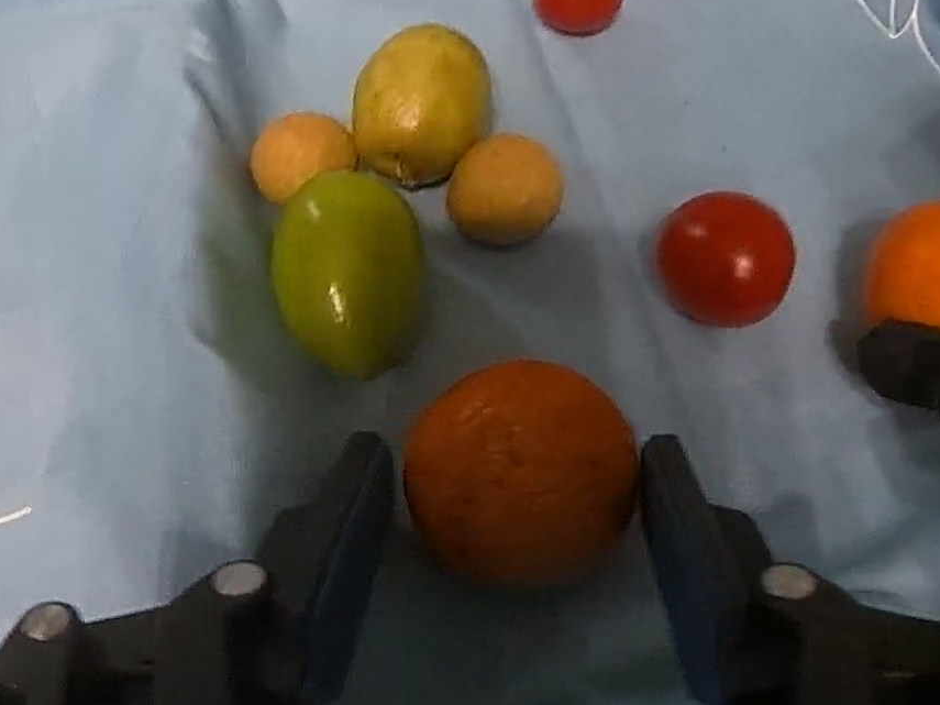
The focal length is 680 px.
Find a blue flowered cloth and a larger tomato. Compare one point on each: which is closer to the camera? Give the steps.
Blue flowered cloth: at (84, 26), depth ≈ 16.1 cm
Larger tomato: at (727, 259), depth ≈ 14.0 cm
Depths: 14.0 < 16.1
Answer: larger tomato
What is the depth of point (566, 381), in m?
0.11
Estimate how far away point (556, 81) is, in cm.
19.4
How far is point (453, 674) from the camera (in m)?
0.11
